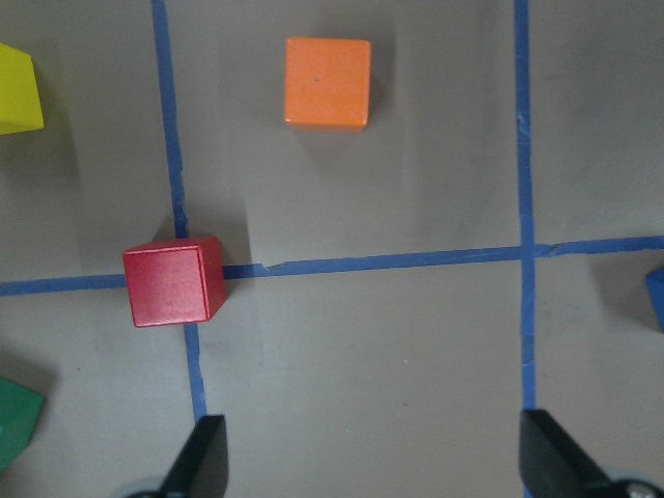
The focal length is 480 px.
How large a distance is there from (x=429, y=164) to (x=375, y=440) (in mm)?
209

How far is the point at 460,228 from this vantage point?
0.343m

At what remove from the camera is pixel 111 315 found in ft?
1.146

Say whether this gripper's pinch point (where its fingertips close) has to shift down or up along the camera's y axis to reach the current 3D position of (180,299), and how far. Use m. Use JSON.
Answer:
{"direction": "up", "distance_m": 0.027}

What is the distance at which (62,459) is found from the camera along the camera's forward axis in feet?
1.194

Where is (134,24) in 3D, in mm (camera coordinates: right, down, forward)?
(-133, -149, 320)

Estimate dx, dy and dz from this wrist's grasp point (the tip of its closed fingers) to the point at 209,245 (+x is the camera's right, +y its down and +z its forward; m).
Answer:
(-0.094, -0.060, 0.158)

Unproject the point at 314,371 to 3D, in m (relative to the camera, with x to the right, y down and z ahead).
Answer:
(-0.014, 0.091, 0.357)

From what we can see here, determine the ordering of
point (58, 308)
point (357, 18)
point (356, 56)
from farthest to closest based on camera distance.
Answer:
point (58, 308) > point (357, 18) > point (356, 56)

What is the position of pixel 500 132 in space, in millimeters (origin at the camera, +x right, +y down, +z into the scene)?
(115, -81, 333)

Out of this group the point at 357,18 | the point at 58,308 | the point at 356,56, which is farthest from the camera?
the point at 58,308

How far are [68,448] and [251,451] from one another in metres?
0.138

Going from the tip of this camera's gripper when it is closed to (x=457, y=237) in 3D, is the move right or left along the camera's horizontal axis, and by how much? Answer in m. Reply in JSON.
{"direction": "right", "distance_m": 0.076}

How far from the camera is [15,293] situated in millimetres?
346

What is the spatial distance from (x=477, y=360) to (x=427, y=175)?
141 mm

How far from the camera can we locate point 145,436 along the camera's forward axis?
0.362 m

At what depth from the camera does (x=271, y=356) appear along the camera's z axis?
355 millimetres

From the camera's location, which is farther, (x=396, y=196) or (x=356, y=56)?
(x=396, y=196)

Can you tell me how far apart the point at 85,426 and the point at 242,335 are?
0.138m

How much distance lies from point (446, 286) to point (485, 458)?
0.454 feet

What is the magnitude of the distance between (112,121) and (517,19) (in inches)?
11.09

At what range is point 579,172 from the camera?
0.338m

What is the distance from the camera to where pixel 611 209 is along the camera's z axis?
0.342m

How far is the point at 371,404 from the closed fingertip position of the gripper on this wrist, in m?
0.210

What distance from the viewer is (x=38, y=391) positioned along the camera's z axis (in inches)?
14.02

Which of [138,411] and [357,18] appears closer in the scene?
[357,18]

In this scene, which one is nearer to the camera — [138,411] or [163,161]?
[163,161]
